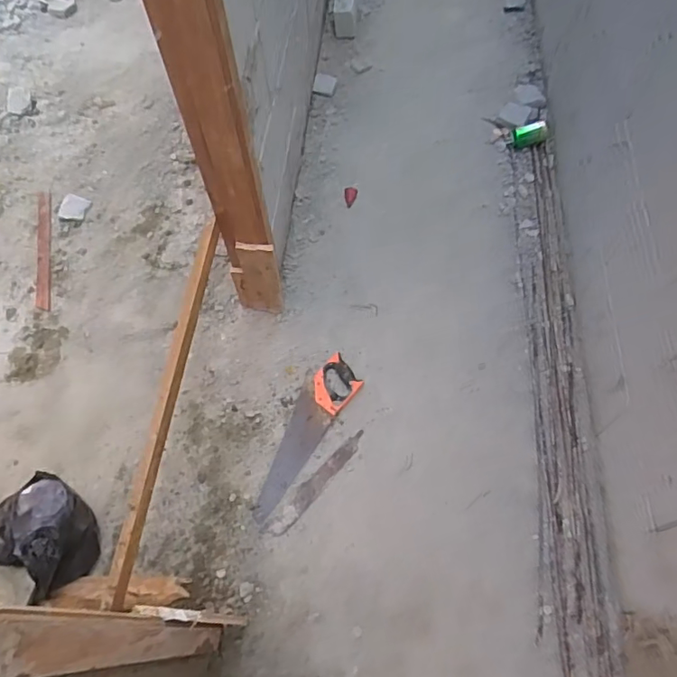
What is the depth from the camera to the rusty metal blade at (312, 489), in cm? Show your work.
Edge pixels: (361, 429), (269, 534)
Real size parallel to the image plane ≈ 32.8 cm
Size in the image = √((361 - 269)² + (534 - 429)²) = 140 px
Focal length ≈ 540 px
Distance from the camera = focal length × real size / size in the image = 540 × 32.8 / 140 = 126.5 cm
